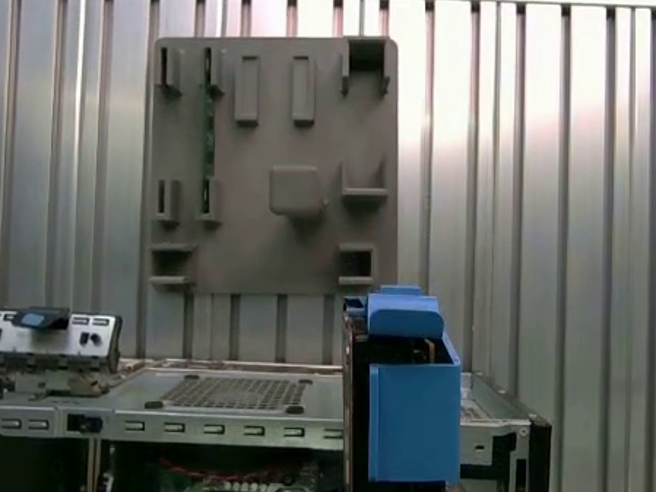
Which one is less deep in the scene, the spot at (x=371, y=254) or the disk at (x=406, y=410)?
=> disk at (x=406, y=410)
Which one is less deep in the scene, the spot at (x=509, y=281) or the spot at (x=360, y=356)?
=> spot at (x=360, y=356)
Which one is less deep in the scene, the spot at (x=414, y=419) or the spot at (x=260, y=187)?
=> spot at (x=414, y=419)
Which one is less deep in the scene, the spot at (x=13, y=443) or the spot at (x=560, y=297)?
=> spot at (x=13, y=443)
